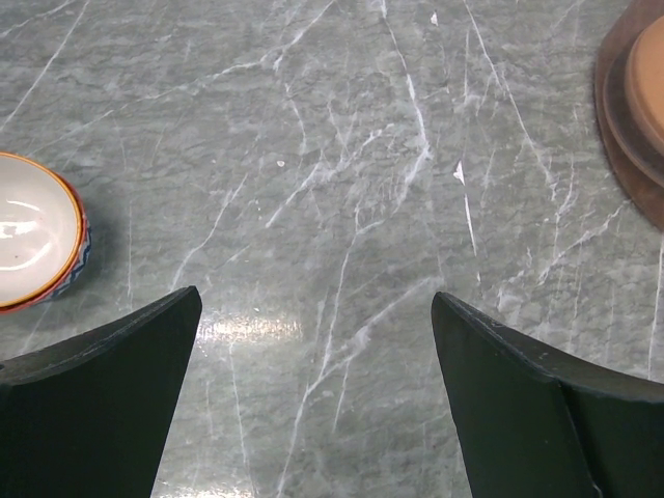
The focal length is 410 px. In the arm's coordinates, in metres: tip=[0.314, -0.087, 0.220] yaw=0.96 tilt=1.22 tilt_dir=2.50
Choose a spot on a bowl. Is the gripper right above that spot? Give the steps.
Bowl: pixel (45, 228)
Where the gripper would land: (301, 353)
Gap right in the picture ≈ -0.208 m
Gap up in the picture ≈ 0.086 m
Picture right, in the arm's axes = (cos(yaw), sin(yaw)) = (cos(0.96), sin(0.96)) = (0.574, 0.819)
Picture up, in the arm's axes = (-sin(yaw), cos(yaw)) = (-0.819, 0.574)
Move = gap right × picture right + gap up × picture up = -0.208 × (0.574, 0.819) + 0.086 × (-0.819, 0.574) = (-0.190, -0.121) m
New position = tip + move = (0.314, -0.087) + (-0.190, -0.121) = (0.124, -0.208) m
Length of the move = √((-0.190)² + (-0.121)²) = 0.225 m
Lined up (within 0.02 m)? 0.225 ≥ 0.02, so no
